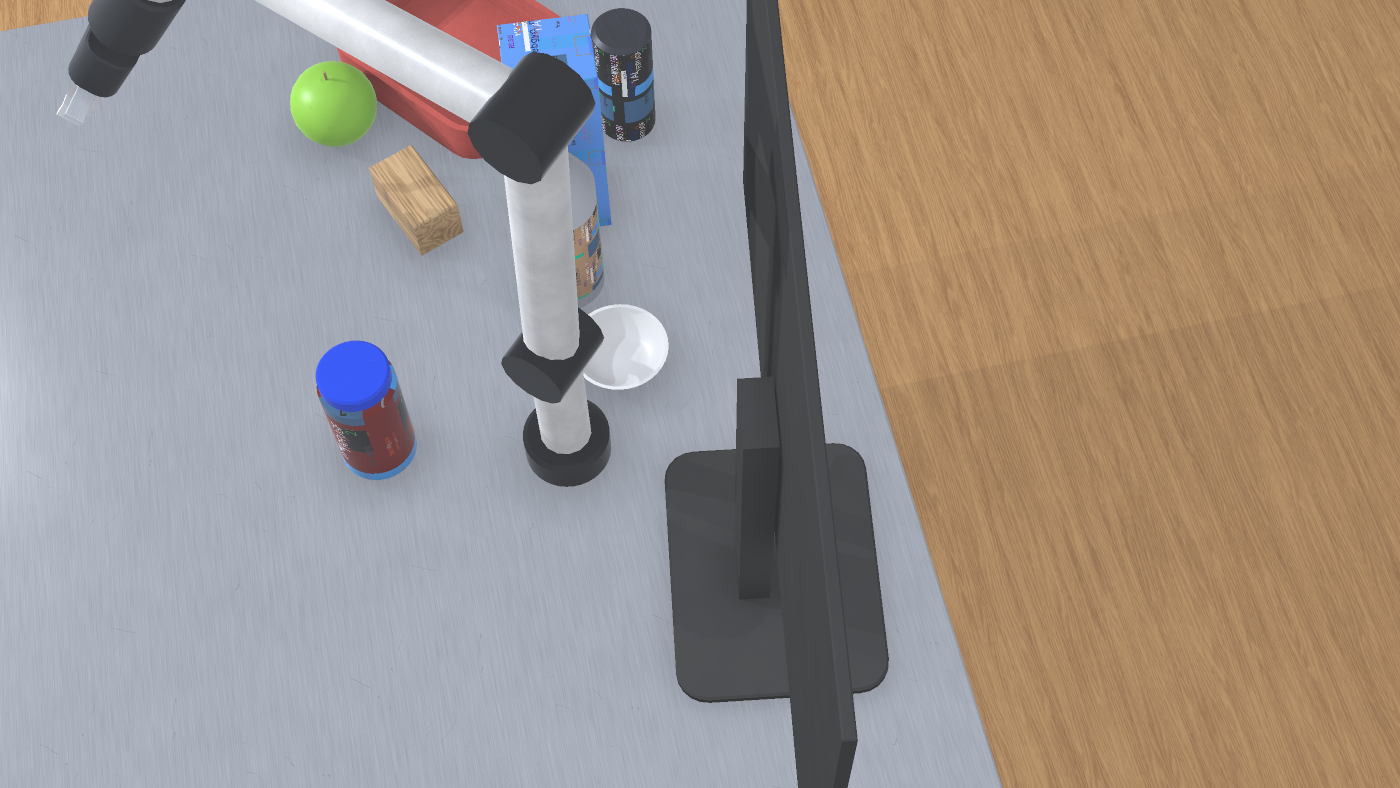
Q: the depth at the jar @ 366,410 in m? Use a full sentence.
A: The estimated depth of the jar @ 366,410 from the camera is 1.43 m.
Q: How far away does the can @ 624,73 sit from the point where this was shot in m? Use a full sentence.
A: From the viewpoint of this photo, the can @ 624,73 is 1.61 m away.
Q: What is the distance between the camera and the bowl @ 626,348 in m? Tell me briefly.
A: The bowl @ 626,348 lies at roughly 1.59 m from the camera.
Q: Could you estimate how far point 937,49 is from the camera in m? Use a full sentence.
A: The distance from the camera to point 937,49 comes out to 2.78 m.
Q: Along the optical axis, what's the offset from the monitor @ 778,488 to point 380,462 in m? Use a full sentence.
A: Taking the monitor @ 778,488 as the reference, point 380,462 is farther away by 0.20 m.
Q: Would point 1135,566 be more than 1 m from the camera in this shot? (yes/no)
A: yes
